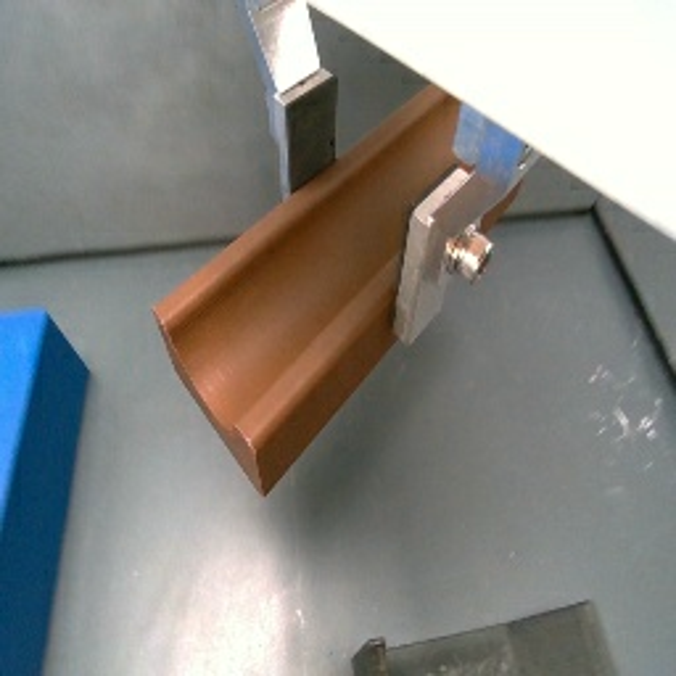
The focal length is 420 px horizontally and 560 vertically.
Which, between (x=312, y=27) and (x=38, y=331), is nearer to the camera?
(x=38, y=331)

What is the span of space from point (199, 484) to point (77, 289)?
0.147 m

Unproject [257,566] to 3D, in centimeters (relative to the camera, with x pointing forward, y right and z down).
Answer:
(21.7, -3.8, 8.9)

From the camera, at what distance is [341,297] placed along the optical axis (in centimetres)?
14.0

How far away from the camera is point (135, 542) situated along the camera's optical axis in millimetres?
221

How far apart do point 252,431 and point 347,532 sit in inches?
5.19

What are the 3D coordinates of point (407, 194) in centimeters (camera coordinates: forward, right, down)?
(16.6, 3.1, -4.4)

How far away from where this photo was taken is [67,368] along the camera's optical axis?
0.237 meters

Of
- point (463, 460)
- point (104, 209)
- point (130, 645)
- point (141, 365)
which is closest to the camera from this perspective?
point (130, 645)

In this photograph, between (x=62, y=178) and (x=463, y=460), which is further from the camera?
(x=62, y=178)

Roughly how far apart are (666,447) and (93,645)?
1.085 feet

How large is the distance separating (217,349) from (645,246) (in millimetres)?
307

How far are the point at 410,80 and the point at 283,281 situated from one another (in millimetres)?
203

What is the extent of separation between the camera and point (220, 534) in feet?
0.733

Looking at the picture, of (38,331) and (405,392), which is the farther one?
(405,392)

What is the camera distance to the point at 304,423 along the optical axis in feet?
0.413

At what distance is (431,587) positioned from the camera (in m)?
0.215

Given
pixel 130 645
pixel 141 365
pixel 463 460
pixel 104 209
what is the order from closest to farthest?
pixel 130 645
pixel 463 460
pixel 141 365
pixel 104 209

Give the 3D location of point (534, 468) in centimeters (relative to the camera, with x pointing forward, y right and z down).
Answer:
(24.2, 12.1, 5.7)

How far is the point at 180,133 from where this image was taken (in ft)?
0.931

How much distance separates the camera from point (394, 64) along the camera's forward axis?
0.940 ft

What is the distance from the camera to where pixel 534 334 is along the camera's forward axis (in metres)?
0.282

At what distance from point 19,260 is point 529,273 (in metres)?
0.371
